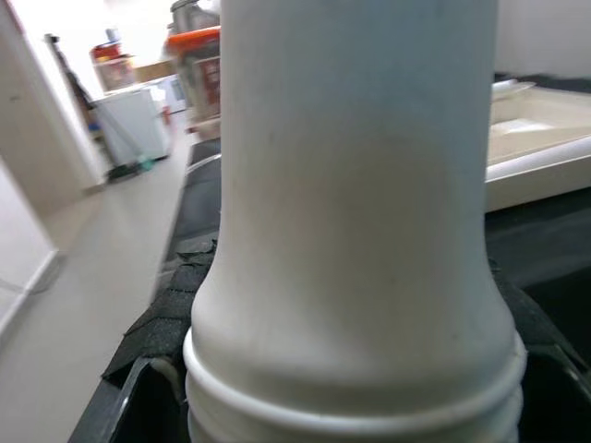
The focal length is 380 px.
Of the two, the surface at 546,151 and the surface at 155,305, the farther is the surface at 546,151.
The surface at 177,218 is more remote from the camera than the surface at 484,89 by 49.3 cm.
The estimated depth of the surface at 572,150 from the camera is 37.2 cm.
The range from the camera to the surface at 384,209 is 5.9 cm.
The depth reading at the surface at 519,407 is 6.2 cm.
